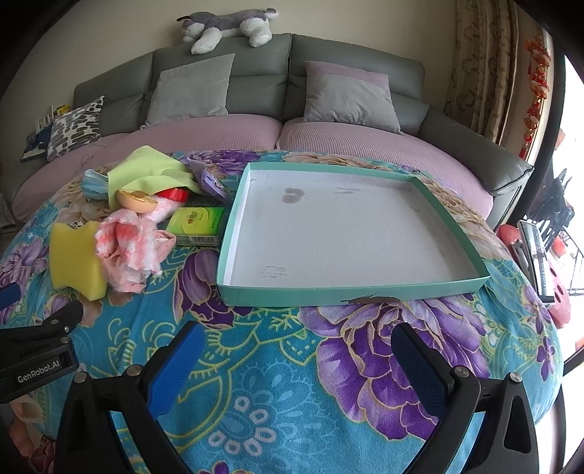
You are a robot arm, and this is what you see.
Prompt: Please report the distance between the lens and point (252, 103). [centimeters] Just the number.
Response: 84.4

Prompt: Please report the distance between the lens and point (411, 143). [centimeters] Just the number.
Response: 66.9

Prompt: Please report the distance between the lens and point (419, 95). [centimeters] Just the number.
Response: 88.3

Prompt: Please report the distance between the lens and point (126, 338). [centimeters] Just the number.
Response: 14.6

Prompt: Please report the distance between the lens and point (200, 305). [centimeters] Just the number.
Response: 18.6

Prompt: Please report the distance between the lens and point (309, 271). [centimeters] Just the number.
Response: 21.9

